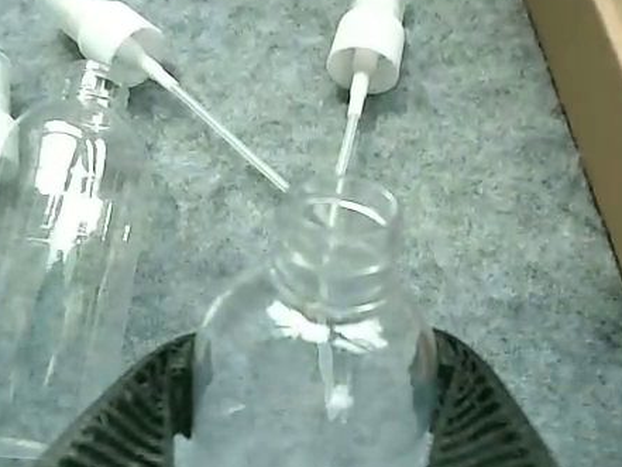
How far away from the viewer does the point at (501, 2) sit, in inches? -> 8.7 in
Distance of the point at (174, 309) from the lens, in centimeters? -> 18.6 cm
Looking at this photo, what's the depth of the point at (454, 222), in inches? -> 7.5 in
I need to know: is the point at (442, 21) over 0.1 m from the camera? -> yes
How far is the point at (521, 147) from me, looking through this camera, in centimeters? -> 19.9 cm
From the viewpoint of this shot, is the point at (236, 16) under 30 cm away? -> yes
